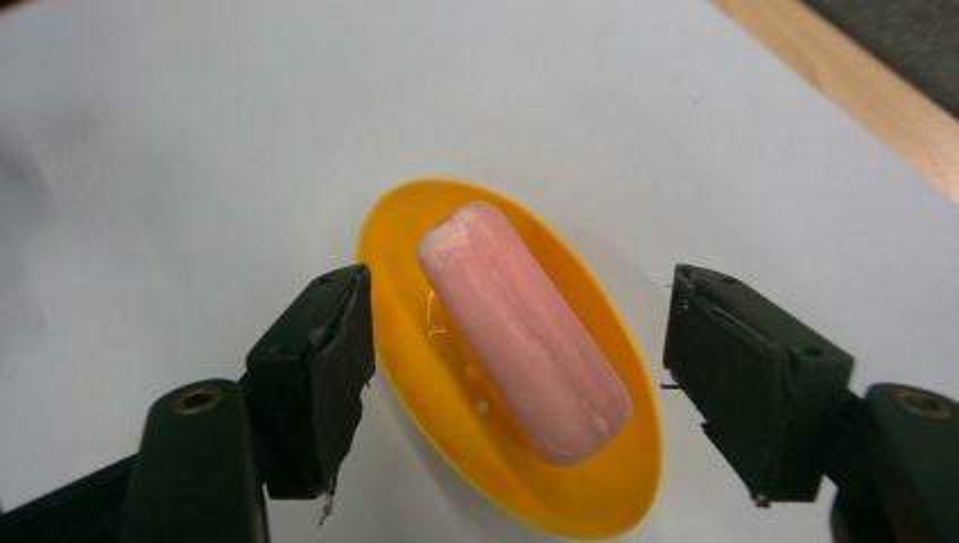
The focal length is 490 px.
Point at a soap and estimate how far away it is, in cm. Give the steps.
Location: (557, 383)
Edge pixels: (480, 361), (567, 303)
Size in the image = √((567 - 480)² + (361 - 303)²) = 105 px
Actual size ≈ 3.1 cm
Distance = focal length · actual size / size in the image = 490 · 3.1 / 105 = 14.5 cm
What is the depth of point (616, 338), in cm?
16.3
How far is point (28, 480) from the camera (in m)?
0.20
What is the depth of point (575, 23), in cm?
26.9
